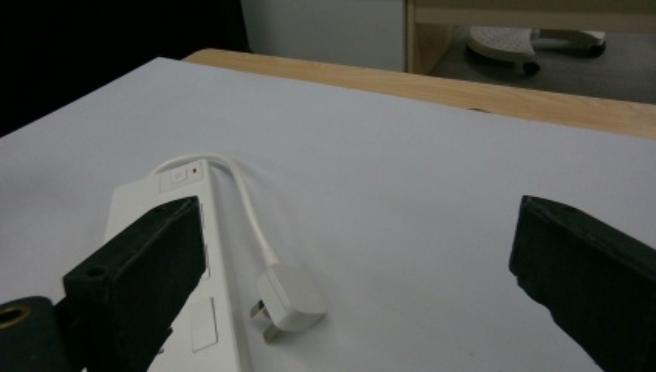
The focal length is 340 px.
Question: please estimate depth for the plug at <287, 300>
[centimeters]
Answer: 18.1 centimeters

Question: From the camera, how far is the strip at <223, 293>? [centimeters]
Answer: 20.1 centimeters

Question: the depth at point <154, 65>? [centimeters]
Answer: 59.0 centimeters

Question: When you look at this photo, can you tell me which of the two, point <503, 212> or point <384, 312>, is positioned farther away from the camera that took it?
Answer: point <503, 212>

